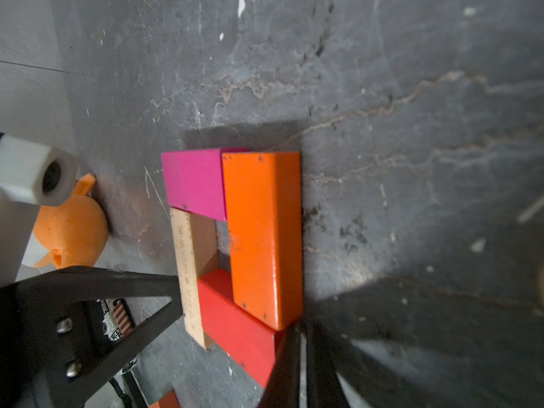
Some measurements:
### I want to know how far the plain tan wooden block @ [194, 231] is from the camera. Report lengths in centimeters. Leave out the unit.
12.6

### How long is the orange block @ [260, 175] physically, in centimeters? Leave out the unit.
6.1

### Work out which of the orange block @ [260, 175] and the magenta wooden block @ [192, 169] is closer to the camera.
orange block

